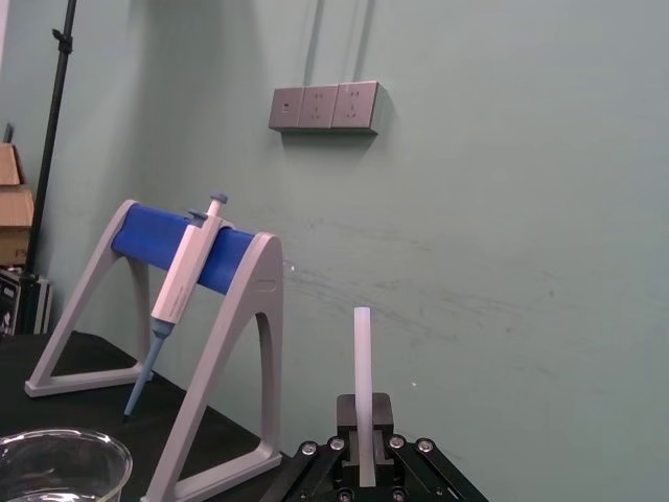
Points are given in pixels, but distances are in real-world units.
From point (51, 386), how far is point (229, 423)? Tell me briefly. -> Roughly 23.6 centimeters in a straight line.
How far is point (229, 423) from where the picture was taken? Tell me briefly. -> Around 56.6 centimeters.
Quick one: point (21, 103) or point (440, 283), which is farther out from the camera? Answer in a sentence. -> Point (21, 103) sits farther back.
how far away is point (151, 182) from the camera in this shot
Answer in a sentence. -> I'd say 120.6 centimeters.
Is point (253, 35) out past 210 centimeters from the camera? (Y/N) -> N.
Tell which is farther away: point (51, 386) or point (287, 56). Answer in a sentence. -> Point (287, 56) is the more distant one.
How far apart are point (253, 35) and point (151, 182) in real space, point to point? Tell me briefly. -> Roughly 51.5 centimeters in a straight line.
